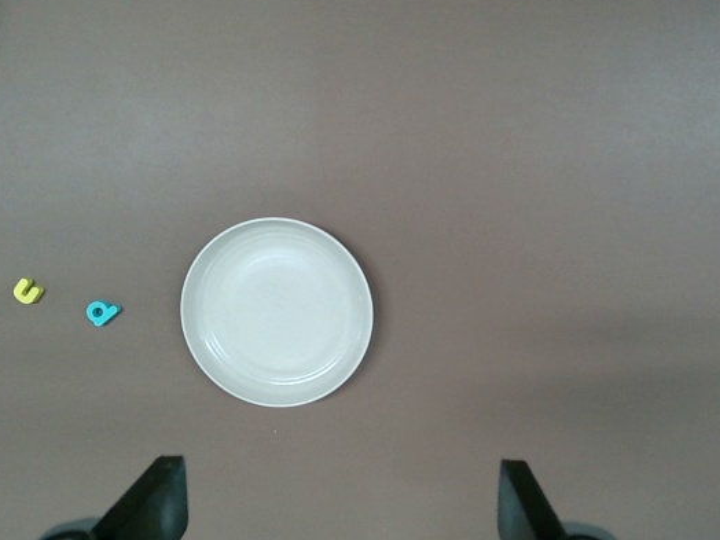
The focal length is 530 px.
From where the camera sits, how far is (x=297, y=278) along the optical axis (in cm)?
56.1

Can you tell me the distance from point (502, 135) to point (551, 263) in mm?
141

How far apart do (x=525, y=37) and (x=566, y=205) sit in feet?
0.564

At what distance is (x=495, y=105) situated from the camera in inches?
20.91

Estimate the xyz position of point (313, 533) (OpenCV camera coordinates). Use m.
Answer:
(-0.052, 0.301, 0.601)

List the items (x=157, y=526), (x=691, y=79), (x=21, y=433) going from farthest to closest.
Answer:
(x=21, y=433), (x=691, y=79), (x=157, y=526)

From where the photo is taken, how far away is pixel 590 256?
0.543 metres

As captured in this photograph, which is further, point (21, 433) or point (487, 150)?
point (21, 433)

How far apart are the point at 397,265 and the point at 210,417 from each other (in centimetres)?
26.6

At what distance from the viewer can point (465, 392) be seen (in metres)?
0.569

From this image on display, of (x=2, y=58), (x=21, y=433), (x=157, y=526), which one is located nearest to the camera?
(x=157, y=526)

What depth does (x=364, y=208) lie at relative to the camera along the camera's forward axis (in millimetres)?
552

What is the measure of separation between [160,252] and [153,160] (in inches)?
3.77

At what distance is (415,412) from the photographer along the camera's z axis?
0.576 metres

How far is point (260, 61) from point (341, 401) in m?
0.365

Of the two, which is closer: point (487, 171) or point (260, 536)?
point (487, 171)

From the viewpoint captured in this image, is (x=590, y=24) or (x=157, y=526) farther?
(x=590, y=24)

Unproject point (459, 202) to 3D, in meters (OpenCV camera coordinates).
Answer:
(0.103, -0.069, 0.545)

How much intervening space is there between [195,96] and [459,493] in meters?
0.510

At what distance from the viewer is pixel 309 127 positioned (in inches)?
21.49

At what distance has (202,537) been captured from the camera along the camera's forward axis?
61.1 cm

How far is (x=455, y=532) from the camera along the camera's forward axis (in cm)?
59.0

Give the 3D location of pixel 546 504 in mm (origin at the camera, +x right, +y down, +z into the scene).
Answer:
(43, 55, 120)
